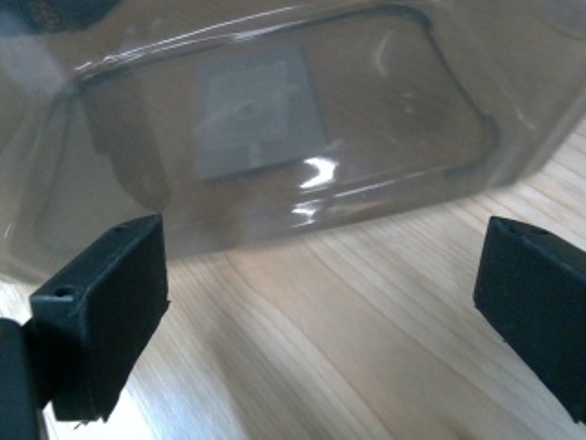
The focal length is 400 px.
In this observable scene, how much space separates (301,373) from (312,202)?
5.7cm

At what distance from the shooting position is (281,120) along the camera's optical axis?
0.161 meters

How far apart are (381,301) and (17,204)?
0.497 feet

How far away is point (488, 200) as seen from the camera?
128 mm

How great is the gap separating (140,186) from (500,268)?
5.07 inches

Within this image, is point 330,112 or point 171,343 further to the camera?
point 330,112

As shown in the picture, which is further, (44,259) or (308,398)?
(44,259)

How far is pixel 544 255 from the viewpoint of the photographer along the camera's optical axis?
7.1cm

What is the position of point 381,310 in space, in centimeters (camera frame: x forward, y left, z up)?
(11.4, -2.5, -2.6)

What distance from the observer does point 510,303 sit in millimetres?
79

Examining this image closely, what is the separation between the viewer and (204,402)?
10.7 cm

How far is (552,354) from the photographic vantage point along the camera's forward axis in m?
0.069

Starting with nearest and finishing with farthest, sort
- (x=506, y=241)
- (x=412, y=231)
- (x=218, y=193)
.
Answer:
(x=506, y=241)
(x=412, y=231)
(x=218, y=193)

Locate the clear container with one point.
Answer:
(259,120)

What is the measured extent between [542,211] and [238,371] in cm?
10.3

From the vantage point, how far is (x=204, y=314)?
121 mm

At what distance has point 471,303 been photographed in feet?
0.367

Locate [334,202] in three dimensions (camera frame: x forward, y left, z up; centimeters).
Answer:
(13.6, -1.4, 0.6)
